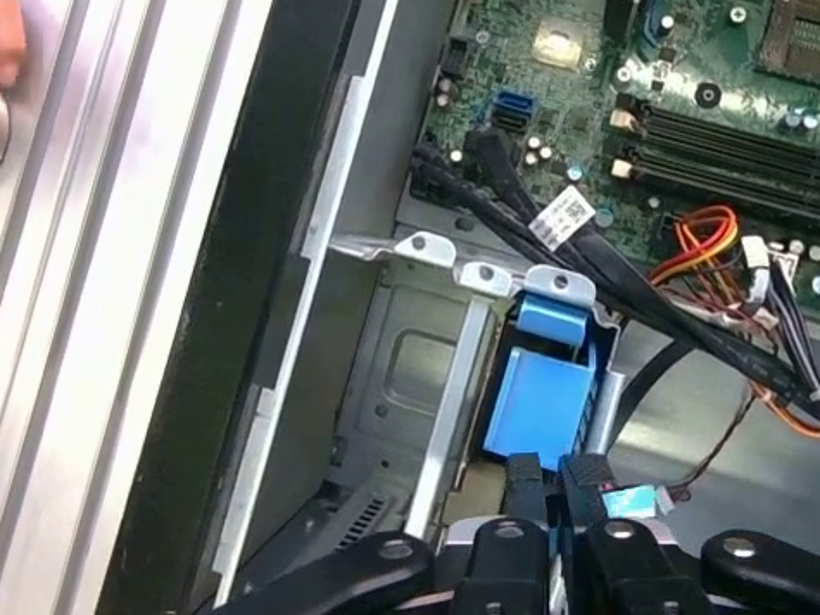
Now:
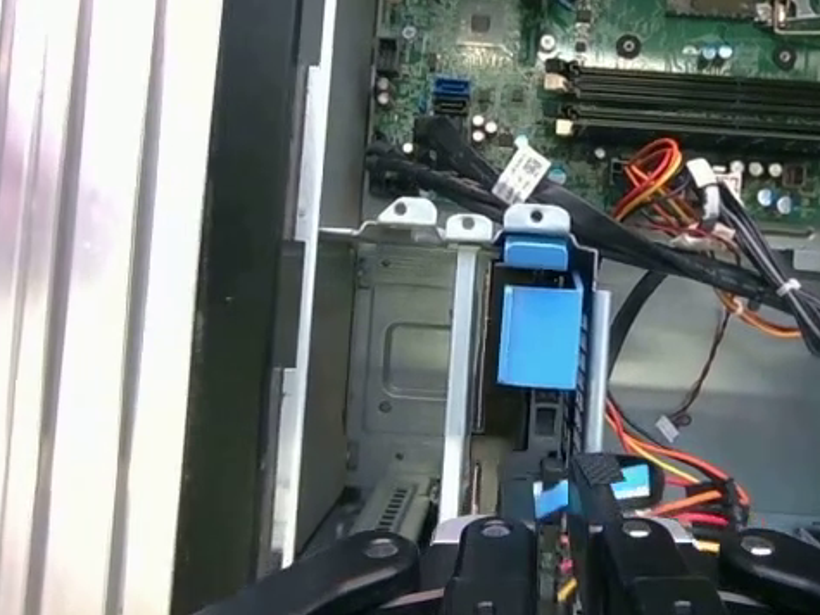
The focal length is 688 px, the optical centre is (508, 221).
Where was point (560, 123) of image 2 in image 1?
[618, 163]
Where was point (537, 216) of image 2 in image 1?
[562, 282]
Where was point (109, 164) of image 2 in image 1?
[163, 110]
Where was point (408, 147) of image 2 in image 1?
[456, 155]
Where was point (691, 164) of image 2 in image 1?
[746, 241]
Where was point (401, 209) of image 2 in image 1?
[419, 244]
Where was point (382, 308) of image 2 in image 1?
[398, 311]
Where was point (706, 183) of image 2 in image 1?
[758, 265]
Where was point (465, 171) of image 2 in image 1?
[506, 198]
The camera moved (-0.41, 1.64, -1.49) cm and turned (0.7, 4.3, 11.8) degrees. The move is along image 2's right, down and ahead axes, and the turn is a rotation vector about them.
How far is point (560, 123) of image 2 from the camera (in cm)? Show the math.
In image 1: (618, 163)
Lens distortion: small
With the camera's turn undone = (618, 163) rotated by (-0.7, -4.3, -11.8) degrees = (553, 156)
Parallax in y = 156 - 123 = 33 px
Pixels from centre = 156 - 221 = -65 px
Depth = (focal length × move down - pixels from centre × move ahead) / parallax = (688 × 1.64 - (-65) × (-1.49)) / 33 = (1128.32 - 96.85) / 33 = 1031.47 / 33 = 31.3 cm
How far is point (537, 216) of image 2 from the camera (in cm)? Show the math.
In image 1: (562, 282)
Lens distortion: small
With the camera's turn undone = (562, 282) rotated by (-0.7, -4.3, -11.8) degrees = (523, 283)
Parallax in y = 283 - 216 = 67 px
Pixels from centre = 283 - 221 = 62 px
Depth = (focal length × move down - pixels from centre × move ahead) / parallax = (688 × 1.64 - 62 × (-1.49)) / 67 = (1128.32 - (-92.38)) / 67 = 1220.7 / 67 = 18.2 cm
